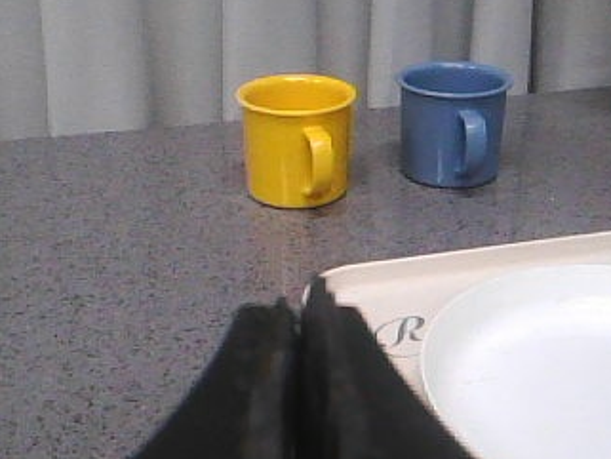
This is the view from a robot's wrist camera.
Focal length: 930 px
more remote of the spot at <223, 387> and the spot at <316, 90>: The spot at <316, 90>.
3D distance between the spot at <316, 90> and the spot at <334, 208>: 8.4 cm.
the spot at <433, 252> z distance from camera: 54.5 cm.
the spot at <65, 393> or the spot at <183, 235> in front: The spot at <65, 393>.
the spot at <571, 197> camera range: 61.2 cm.
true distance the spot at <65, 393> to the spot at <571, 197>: 35.1 cm.
